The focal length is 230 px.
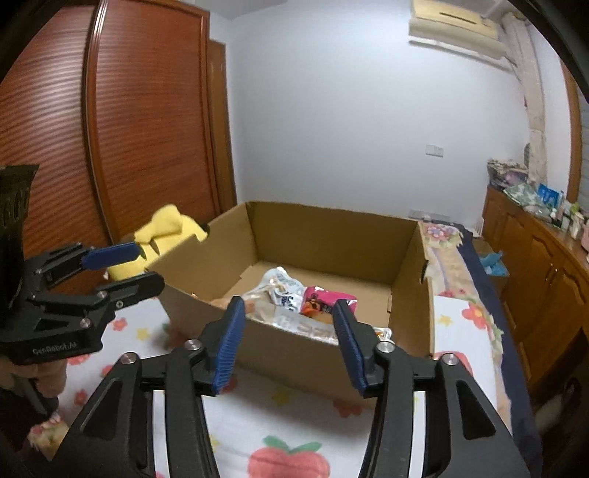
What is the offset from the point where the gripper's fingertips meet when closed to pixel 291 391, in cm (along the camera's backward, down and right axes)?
(-9.0, 13.2, 0.2)

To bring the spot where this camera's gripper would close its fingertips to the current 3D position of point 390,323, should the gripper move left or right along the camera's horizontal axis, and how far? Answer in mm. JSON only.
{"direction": "right", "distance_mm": 140}

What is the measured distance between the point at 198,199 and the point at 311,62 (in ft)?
5.11

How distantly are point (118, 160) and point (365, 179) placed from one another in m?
1.84

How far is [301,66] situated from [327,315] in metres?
2.10

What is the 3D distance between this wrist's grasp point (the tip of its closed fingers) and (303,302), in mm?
193

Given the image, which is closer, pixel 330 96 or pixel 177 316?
pixel 177 316

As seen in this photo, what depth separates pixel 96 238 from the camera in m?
0.66

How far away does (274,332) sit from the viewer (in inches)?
6.41

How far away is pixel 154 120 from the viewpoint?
0.78m

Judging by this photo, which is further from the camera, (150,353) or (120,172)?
(120,172)

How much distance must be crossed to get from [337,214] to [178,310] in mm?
266

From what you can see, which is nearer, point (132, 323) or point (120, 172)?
point (132, 323)

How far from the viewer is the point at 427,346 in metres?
0.13

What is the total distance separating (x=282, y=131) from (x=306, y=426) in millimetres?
2155

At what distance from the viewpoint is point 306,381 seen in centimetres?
19.7

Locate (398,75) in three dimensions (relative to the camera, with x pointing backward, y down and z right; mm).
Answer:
(-1319, -1379, 903)

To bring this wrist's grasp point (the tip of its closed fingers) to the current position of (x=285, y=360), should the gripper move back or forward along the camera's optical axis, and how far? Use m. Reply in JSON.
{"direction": "forward", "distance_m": 0.057}

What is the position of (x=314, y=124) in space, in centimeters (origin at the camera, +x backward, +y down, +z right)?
(-180.6, -105.7, 23.3)

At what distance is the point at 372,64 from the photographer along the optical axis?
4.422 ft

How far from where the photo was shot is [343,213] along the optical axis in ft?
1.13

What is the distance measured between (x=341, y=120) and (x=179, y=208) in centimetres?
149.0

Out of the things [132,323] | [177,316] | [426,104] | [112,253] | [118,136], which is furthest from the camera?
[426,104]

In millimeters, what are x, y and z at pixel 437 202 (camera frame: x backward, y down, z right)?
(-1703, -374, 1338)

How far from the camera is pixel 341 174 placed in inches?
76.67

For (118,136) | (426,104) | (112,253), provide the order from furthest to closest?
(426,104), (118,136), (112,253)

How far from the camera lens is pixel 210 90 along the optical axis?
1026 millimetres
